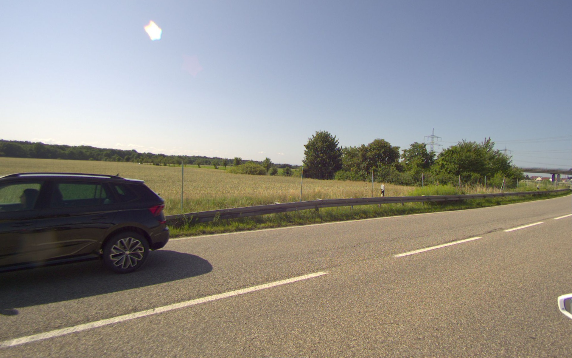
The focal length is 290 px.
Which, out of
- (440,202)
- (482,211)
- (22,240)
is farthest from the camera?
(440,202)

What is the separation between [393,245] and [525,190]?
31.8m

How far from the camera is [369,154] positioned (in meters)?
49.0

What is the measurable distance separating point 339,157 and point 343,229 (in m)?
55.9

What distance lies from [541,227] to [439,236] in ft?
15.5

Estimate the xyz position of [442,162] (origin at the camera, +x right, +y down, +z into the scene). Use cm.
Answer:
(2287, -270, 4356)

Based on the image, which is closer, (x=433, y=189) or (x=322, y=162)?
(x=433, y=189)

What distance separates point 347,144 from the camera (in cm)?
7222

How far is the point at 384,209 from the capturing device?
13.2 m

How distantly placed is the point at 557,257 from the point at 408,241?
292 centimetres

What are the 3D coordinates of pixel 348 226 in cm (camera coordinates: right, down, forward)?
(199, 144, 965)

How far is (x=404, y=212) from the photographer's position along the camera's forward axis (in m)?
13.5

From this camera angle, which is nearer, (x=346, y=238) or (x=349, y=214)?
(x=346, y=238)

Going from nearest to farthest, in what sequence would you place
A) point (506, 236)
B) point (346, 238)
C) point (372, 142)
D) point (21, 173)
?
point (346, 238)
point (506, 236)
point (21, 173)
point (372, 142)

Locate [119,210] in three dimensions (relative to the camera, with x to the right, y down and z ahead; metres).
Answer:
(-2.89, 0.48, 5.00)

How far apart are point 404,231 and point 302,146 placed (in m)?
53.5

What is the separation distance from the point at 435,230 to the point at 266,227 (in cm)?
524

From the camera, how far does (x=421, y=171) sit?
43.4 meters

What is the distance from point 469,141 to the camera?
42.7 m

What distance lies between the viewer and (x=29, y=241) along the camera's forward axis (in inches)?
161

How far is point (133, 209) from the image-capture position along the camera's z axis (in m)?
5.25

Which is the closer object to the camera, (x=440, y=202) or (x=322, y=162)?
(x=440, y=202)

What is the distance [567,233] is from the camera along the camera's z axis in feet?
29.2
